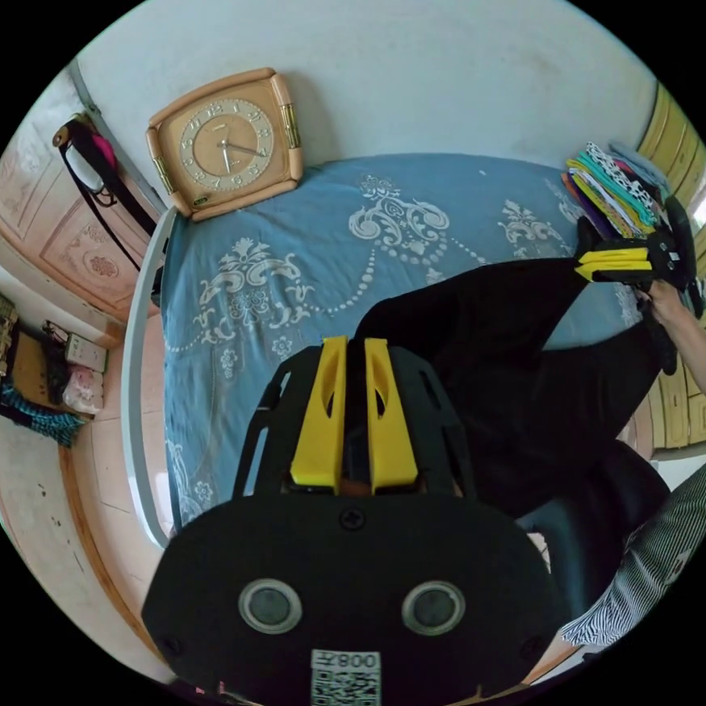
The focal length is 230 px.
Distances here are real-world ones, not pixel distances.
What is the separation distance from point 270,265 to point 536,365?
586 mm

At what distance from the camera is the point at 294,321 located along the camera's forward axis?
41.4 centimetres

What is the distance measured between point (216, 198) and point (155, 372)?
45.80 inches

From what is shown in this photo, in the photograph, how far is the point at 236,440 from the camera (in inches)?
13.90

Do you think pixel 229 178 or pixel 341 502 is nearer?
pixel 341 502

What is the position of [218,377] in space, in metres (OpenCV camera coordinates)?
(-0.258, 0.047, 0.388)

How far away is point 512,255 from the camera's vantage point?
0.436 meters

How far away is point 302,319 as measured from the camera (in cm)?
41.5

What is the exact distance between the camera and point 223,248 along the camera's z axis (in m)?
0.476

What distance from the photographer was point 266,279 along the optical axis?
443 millimetres

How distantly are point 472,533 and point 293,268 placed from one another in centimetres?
49.1

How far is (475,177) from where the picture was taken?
51.5 cm

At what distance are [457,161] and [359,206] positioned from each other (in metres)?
0.430

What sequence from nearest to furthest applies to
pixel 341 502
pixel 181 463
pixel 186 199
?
pixel 341 502, pixel 181 463, pixel 186 199

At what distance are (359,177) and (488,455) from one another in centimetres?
72.4

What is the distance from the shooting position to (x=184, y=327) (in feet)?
1.369

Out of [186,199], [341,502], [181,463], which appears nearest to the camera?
[341,502]

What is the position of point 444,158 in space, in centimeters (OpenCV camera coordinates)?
(30.3, -64.1, 54.4)

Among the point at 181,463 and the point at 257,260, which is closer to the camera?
the point at 181,463

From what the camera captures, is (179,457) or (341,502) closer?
(341,502)

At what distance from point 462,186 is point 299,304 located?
577 mm

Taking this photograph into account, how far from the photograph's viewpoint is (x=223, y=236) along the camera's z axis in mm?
490

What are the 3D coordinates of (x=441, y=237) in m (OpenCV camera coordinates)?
(0.204, -0.264, 0.456)
